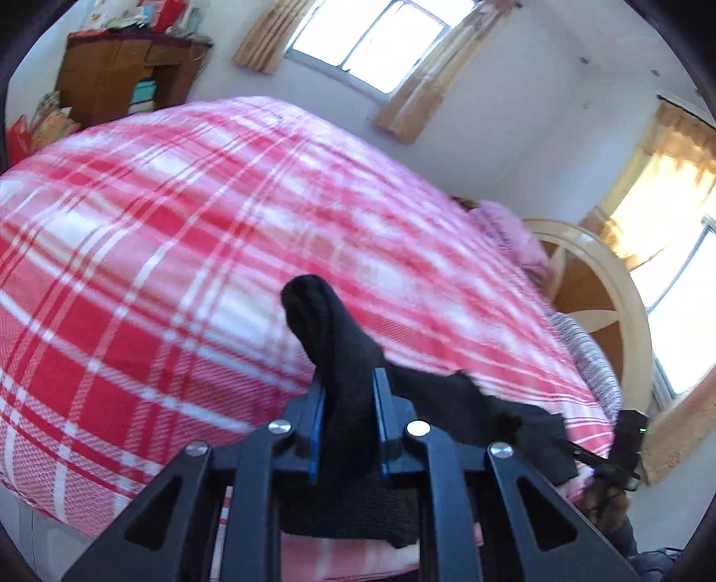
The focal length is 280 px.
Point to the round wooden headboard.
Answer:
(595, 286)

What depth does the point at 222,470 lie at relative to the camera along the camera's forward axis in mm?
62

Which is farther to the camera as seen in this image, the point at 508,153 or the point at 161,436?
the point at 508,153

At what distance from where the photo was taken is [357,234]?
413mm

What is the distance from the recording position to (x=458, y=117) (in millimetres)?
1803

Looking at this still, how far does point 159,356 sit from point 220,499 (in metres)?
0.108

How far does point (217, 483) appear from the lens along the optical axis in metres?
0.061

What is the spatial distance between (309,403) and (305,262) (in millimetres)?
212

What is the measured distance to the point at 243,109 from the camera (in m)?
0.578

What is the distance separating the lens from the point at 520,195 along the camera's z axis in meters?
1.889

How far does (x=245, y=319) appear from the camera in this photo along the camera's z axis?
7.57 inches

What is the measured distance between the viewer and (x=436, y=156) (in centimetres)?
206.2

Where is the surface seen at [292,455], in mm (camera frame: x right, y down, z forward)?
(-17, 44, 70)

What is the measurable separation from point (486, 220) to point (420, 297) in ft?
4.642

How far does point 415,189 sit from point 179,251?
106.1 centimetres

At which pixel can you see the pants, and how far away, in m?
(330, 331), 0.128 m

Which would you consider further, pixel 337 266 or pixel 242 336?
pixel 337 266

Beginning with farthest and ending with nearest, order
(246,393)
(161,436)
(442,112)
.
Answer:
(442,112), (246,393), (161,436)

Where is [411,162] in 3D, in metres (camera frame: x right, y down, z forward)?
(0.541, -1.240, 2.112)
